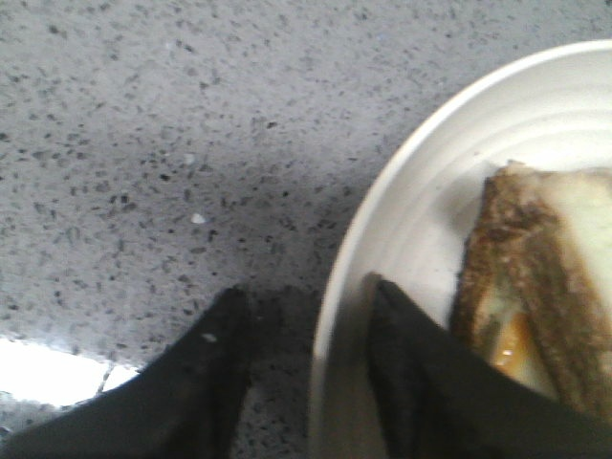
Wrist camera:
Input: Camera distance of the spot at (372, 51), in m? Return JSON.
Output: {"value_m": 0.150}
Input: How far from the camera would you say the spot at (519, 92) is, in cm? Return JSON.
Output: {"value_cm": 13.0}
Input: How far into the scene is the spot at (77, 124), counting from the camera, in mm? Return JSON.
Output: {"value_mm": 130}
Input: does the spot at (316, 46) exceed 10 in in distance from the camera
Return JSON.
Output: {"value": false}
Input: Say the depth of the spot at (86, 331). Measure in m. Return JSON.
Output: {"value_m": 0.120}
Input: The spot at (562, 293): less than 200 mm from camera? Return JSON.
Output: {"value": true}
